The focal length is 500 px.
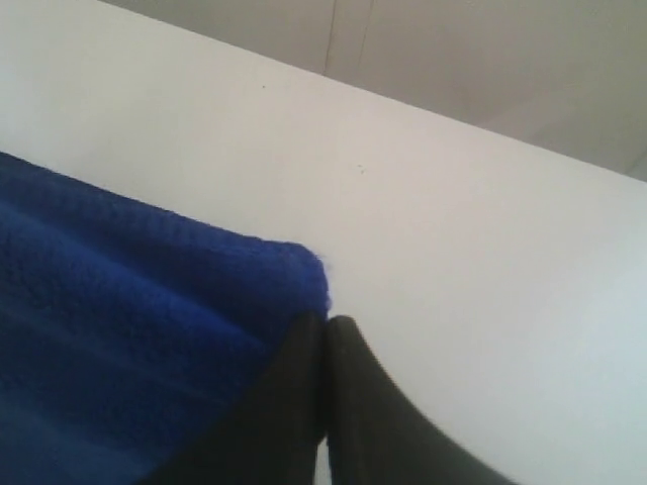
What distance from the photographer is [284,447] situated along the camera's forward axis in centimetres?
6.7

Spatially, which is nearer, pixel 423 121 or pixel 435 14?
pixel 423 121

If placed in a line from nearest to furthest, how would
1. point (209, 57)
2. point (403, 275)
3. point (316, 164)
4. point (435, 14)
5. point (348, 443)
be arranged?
point (348, 443), point (403, 275), point (316, 164), point (209, 57), point (435, 14)

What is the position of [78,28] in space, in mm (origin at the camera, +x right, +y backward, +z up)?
(-221, -455, 174)

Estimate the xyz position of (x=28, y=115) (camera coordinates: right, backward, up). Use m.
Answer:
(-0.228, -0.391, 0.082)

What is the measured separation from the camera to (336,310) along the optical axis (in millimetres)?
327

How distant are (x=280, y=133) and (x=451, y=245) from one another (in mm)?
164

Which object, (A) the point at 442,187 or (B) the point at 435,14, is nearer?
(A) the point at 442,187

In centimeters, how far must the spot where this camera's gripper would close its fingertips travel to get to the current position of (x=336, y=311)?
20.9

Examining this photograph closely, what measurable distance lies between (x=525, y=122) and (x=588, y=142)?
0.112 metres

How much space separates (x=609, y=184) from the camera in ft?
1.386

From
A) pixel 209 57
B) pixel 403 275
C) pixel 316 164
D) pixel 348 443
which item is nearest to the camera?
pixel 348 443

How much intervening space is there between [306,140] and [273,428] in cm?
35.4

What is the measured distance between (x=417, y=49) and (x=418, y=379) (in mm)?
593

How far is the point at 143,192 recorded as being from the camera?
1.190ft

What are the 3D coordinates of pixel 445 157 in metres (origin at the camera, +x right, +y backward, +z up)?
(0.103, -0.419, 0.054)

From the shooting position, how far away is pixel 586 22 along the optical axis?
0.683m

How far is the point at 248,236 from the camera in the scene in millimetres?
334

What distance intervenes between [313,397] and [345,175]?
0.315 m

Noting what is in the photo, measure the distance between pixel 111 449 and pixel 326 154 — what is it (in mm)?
252

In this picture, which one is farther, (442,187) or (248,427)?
(442,187)

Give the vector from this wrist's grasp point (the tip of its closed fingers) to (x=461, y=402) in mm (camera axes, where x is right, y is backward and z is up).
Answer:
(85, -183, -78)

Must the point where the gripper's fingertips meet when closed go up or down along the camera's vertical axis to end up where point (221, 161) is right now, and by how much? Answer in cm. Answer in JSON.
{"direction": "up", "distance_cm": 7.9}

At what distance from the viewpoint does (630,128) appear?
0.799 metres

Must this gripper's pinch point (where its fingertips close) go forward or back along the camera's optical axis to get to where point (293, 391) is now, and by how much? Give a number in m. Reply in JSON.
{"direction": "back", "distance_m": 0.038}

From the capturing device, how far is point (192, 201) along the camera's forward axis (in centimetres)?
36.3

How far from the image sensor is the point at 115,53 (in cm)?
44.3
